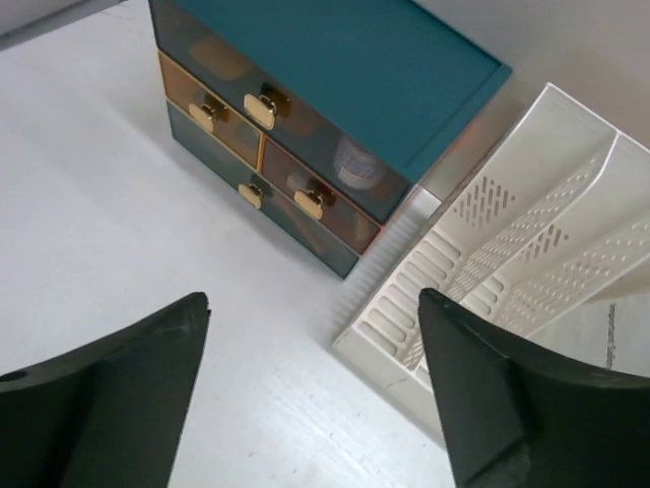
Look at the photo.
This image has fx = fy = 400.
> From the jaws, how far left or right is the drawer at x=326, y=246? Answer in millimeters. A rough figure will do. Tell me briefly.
From here, 6 millimeters to the right.
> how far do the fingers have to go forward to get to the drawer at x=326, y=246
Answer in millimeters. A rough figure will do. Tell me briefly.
Around 247 millimeters forward.
